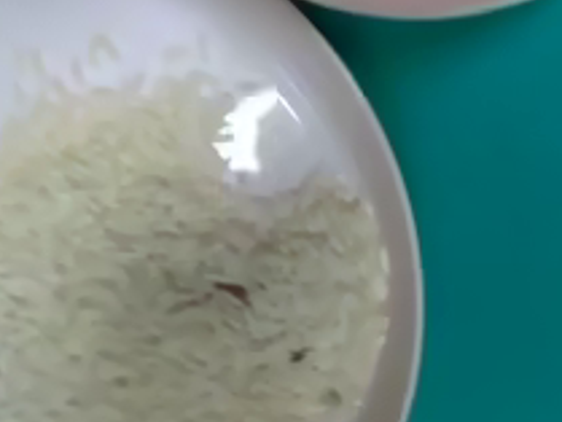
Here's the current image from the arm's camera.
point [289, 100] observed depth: 201 mm
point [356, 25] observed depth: 205 mm
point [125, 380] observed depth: 214 mm
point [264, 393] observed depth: 214 mm
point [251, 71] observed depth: 201 mm
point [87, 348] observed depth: 214 mm
